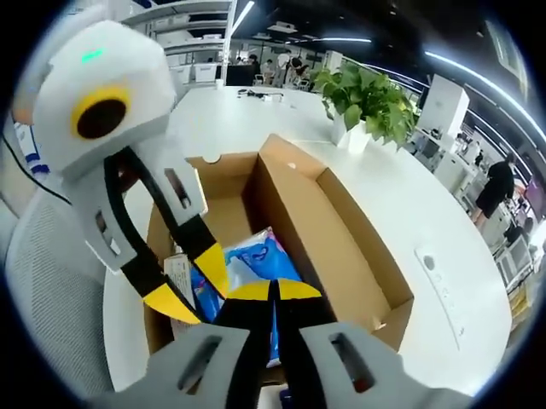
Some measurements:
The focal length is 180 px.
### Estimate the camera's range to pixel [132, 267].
7.7 cm

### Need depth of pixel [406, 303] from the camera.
16.5 cm

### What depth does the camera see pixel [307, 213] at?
22.8 cm

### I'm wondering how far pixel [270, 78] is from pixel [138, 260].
608.8 cm

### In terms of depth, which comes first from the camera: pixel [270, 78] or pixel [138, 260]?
pixel [138, 260]

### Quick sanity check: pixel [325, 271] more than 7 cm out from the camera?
yes

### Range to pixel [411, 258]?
27.4 cm

